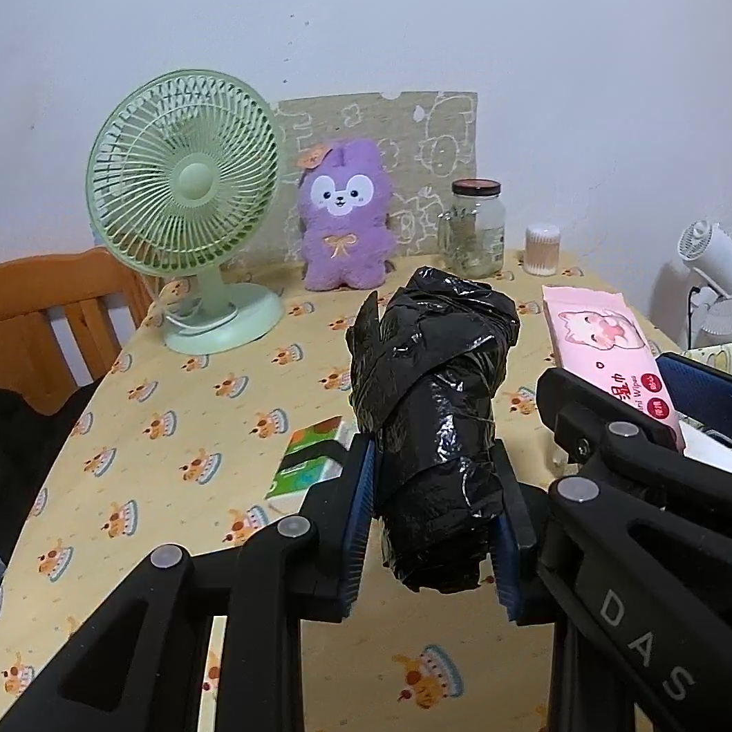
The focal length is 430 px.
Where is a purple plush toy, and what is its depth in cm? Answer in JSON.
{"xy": [343, 189], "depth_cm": 58.1}
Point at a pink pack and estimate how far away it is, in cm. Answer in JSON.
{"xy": [601, 344], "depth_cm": 15.1}
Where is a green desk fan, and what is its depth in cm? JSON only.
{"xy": [182, 164], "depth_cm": 33.7}
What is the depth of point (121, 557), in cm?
23.1
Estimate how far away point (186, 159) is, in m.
0.34
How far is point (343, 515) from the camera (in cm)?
8.0
